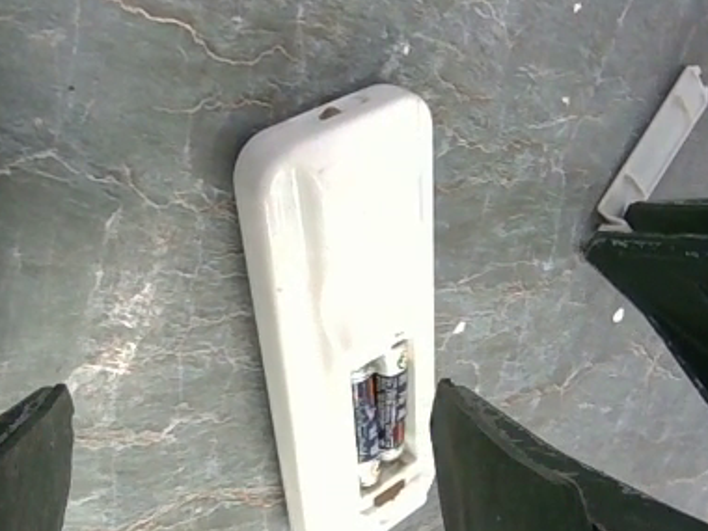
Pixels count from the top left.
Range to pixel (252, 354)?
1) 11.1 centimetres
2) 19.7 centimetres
2
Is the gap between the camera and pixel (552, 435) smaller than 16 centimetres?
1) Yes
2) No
2
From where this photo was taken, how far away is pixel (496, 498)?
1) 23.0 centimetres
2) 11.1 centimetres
2
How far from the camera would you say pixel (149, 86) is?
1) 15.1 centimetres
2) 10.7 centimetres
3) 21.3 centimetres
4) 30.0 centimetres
1
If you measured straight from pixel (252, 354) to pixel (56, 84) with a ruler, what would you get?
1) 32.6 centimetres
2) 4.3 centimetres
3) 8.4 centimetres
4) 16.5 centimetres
3
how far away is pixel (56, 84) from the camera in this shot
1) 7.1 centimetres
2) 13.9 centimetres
2
